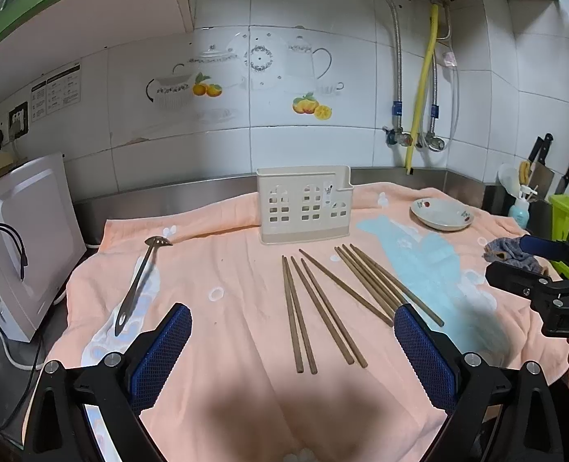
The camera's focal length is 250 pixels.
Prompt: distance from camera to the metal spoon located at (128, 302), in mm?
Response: 321 mm.

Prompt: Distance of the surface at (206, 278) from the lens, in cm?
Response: Roughly 39.5 cm from the viewpoint.

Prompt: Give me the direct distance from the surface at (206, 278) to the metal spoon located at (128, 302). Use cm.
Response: Roughly 13.7 cm.

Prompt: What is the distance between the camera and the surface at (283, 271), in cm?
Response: The camera is 41.3 cm from the surface at (283, 271).

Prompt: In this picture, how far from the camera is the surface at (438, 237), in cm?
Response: 51.0 cm.

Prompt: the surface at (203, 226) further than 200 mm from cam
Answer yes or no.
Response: Yes.

